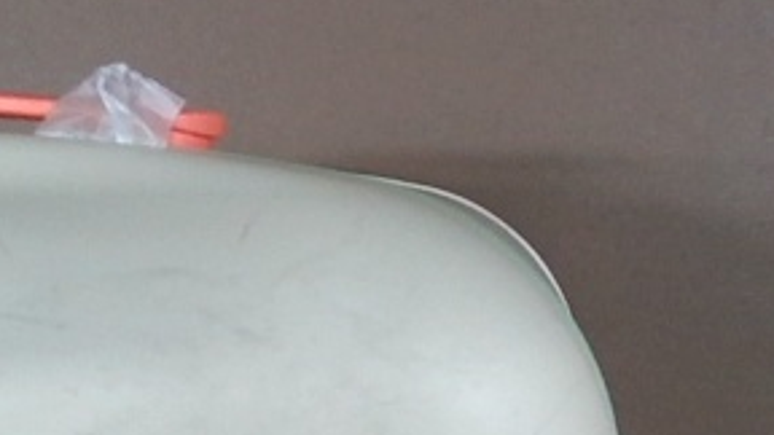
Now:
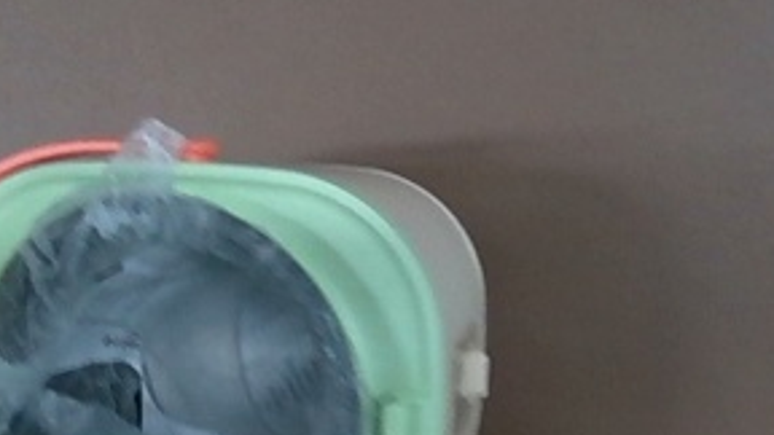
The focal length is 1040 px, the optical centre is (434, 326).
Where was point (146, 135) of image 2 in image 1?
[106, 92]
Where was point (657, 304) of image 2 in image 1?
out of view
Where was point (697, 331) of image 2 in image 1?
out of view
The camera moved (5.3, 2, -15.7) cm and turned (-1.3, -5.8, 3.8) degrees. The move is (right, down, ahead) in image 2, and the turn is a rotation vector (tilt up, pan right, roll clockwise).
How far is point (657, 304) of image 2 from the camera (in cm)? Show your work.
Match in image 1: out of view, so can't triangulate
Depth: about 47.8 cm
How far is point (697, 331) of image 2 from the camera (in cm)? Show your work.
Match in image 1: out of view, so can't triangulate
Depth: about 47.7 cm
